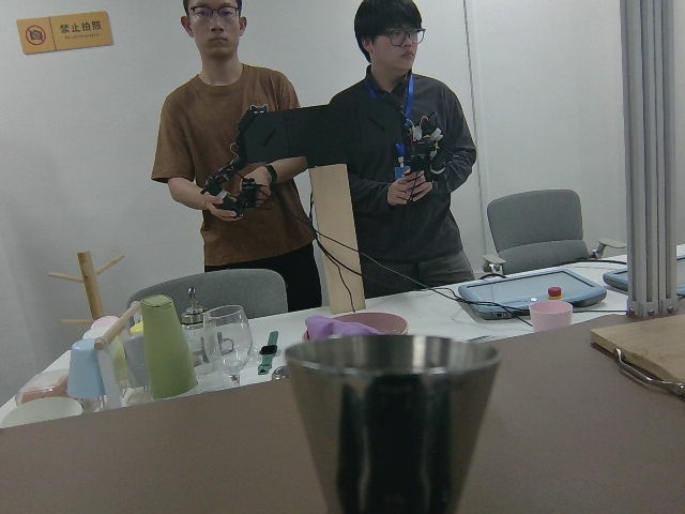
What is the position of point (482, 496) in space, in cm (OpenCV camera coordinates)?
(12.0, 20.5, 43.0)

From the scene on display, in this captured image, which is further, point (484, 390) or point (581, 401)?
point (581, 401)

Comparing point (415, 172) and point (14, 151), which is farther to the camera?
point (14, 151)

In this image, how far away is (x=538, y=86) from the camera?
8.748ft

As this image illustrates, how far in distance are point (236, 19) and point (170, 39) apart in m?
0.930

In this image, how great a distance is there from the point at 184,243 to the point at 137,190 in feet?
1.117

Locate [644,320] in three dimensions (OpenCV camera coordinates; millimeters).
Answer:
(448, 90, 737)

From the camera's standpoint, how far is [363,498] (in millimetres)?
201

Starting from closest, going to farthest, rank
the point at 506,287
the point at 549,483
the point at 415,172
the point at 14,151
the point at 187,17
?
the point at 549,483 < the point at 506,287 < the point at 415,172 < the point at 187,17 < the point at 14,151

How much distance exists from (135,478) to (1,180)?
235.7 centimetres

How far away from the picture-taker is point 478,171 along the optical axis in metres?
2.690

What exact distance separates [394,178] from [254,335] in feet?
2.188

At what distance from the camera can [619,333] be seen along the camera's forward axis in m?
0.677

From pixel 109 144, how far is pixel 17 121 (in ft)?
1.352

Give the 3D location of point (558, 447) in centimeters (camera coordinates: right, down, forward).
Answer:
(20.9, 18.2, 48.2)

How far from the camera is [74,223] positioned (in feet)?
7.938

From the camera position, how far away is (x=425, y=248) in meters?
1.639

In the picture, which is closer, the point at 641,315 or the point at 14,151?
the point at 641,315

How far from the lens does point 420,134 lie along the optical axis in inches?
52.62

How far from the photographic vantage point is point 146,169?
7.965 ft

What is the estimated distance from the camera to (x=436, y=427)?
7.56 inches

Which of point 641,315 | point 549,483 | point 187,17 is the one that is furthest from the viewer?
point 187,17

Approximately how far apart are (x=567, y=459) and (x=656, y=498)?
0.252ft
